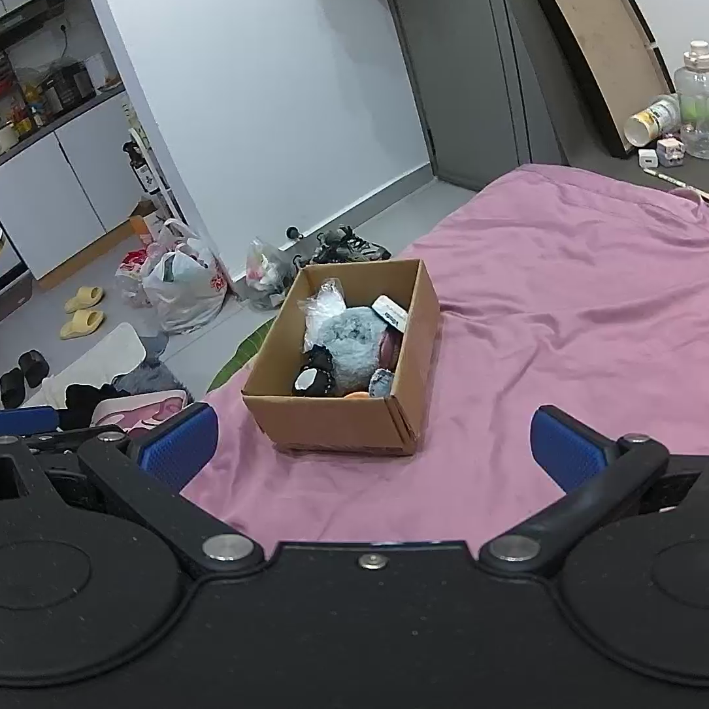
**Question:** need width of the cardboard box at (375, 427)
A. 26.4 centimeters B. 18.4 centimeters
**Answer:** B

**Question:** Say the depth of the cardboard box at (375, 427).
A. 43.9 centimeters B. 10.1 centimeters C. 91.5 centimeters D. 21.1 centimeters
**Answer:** A

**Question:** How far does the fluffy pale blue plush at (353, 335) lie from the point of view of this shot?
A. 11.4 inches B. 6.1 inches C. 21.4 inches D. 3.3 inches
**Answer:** C

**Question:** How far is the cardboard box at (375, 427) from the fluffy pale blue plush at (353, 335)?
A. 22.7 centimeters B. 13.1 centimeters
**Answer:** B

